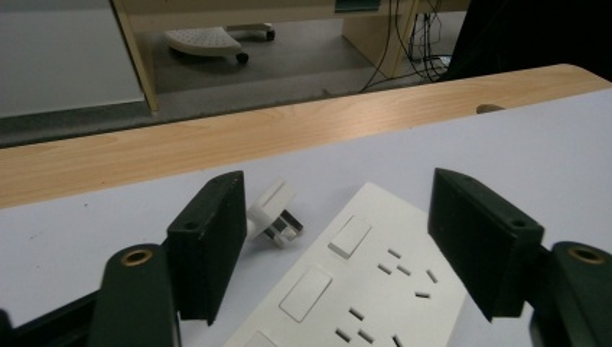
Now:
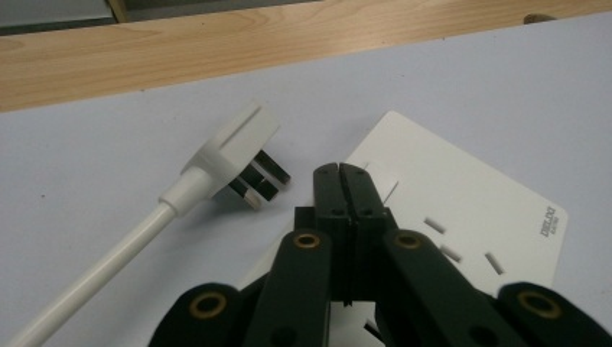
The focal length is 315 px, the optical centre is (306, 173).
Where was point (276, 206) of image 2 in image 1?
[294, 245]
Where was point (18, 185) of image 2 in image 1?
[128, 233]
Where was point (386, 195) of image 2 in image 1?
[362, 236]
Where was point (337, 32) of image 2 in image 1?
[334, 123]
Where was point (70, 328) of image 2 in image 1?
hidden
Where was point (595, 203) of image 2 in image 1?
hidden
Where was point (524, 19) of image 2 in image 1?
[477, 109]
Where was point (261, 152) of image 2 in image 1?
[285, 211]
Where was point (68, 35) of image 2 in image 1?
[145, 131]
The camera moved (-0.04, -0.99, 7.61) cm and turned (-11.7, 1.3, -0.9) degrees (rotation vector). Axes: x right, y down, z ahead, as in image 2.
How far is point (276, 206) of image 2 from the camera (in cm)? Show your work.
Same point in image 1: (294, 245)
Lens distortion: small
Corrected for the turn = (294, 245) rotated by (11.7, -1.3, 0.9) degrees = (287, 179)
Parallax in y = 179 - 206 = -27 px
Pixels from centre = 179 - 173 = 6 px
Depth = (focal length × move down - pixels from centre × move ahead) / parallax = (315 × (-0.99) - 6 × 7.61) / (-27) = (-311.85 - 45.66) / (-27) = -357.51 / (-27) = 13.2 cm
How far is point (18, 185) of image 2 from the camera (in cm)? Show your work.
Same point in image 1: (128, 233)
Lens distortion: small
Corrected for the turn = (128, 233) rotated by (11.7, -1.3, 0.9) degrees = (121, 165)
Parallax in x = 121 - 18 = 103 px
Pixels from centre = 121 - 306 = -185 px
Depth = (focal length × move right - pixels from centre × move ahead) / parallax = (315 × (-0.04) - (-185) × 7.61) / 103 = (-12.6 - (-1407.85)) / 103 = 1395.25 / 103 = 13.5 cm
